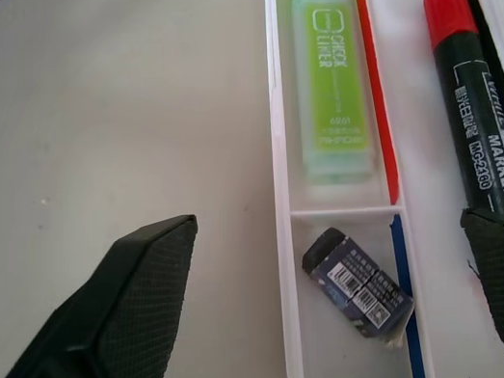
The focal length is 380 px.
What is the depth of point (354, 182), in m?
0.121
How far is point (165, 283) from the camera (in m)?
0.077
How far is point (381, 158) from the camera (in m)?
0.125
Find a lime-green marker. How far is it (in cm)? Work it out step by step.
Pixel: (335, 110)
Edge pixels: (296, 74), (366, 69)
Size in the image = sqrt((366 - 296)**2 + (74 - 69)**2) = 70 px
Real size ~ 2.5 cm
Depth = focal length * real size / size in the image = 380 * 2.5 / 70 = 13.6 cm
